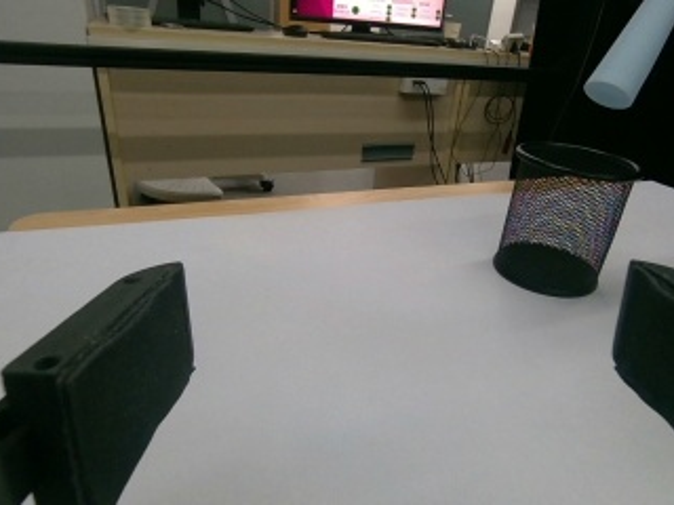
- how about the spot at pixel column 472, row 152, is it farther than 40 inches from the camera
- yes
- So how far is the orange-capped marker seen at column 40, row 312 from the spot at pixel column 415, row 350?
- I can't find the orange-capped marker in this picture.
